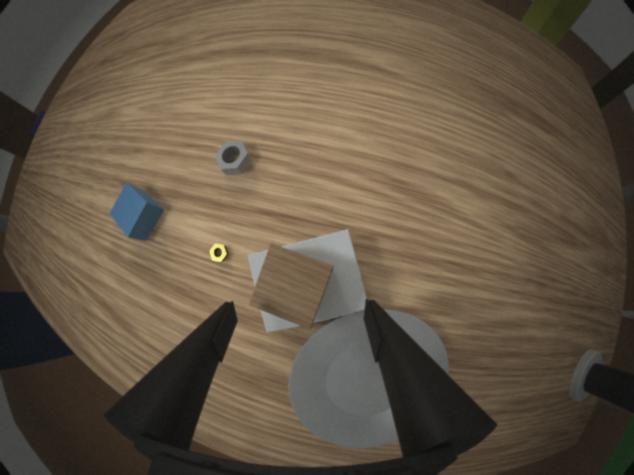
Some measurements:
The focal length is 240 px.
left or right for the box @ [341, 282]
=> It's right for the box @ [341, 282].
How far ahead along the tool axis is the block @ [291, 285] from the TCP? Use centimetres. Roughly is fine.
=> 2 centimeters forward.
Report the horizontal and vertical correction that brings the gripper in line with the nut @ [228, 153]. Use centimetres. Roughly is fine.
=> Shift it 8 centimeters to the left and 8 centimeters up.
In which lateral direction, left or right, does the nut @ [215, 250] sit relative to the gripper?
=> Confirmed: left.
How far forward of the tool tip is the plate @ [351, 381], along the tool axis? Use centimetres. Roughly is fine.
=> Around 4 centimeters to go.
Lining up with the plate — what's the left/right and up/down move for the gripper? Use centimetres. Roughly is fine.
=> Move the gripper 4 centimeters to the right and 12 centimeters down.
